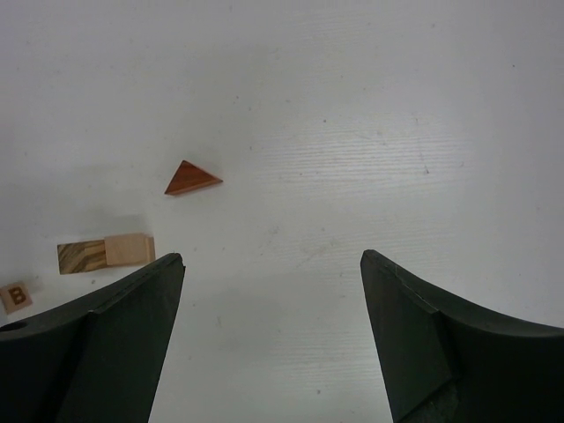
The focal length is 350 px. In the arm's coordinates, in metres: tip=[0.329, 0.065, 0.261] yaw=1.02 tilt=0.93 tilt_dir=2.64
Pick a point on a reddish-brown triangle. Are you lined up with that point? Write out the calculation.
Reddish-brown triangle: at (189, 178)
Going straight down, the gripper lands at: (296, 243)
Gap right in the picture ≈ -0.108 m
Gap up in the picture ≈ 0.070 m
Picture right, in the arm's axes = (cos(yaw), sin(yaw)) = (cos(1.02), sin(1.02)) = (0.523, 0.852)
Picture up, in the arm's axes = (-sin(yaw), cos(yaw)) = (-0.852, 0.523)
Move = gap right × picture right + gap up × picture up = -0.108 × (0.523, 0.852) + 0.070 × (-0.852, 0.523) = (-0.116, -0.055) m
Target = tip + move = (0.329, 0.065) + (-0.116, -0.055) = (0.213, 0.010) m
Length of the move = √((-0.116)² + (-0.055)²) = 0.128 m
Lined up (within 0.02 m)? 0.128 ≥ 0.02, so no
